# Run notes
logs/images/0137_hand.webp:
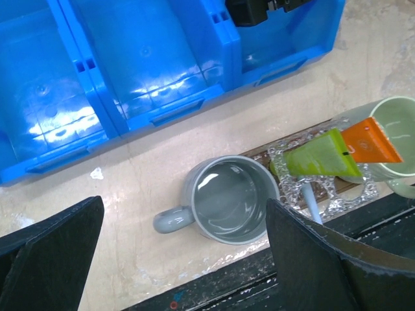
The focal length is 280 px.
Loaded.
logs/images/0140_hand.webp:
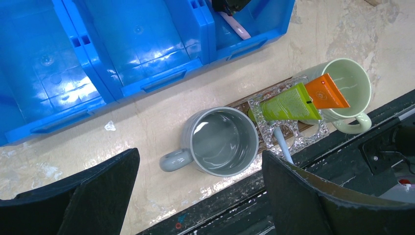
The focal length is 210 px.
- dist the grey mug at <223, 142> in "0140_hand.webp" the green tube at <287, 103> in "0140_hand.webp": 132 millimetres
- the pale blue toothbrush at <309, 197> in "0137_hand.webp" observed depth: 295 millimetres
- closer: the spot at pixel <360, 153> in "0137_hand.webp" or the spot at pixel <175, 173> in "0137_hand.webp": The spot at pixel <360, 153> in "0137_hand.webp"
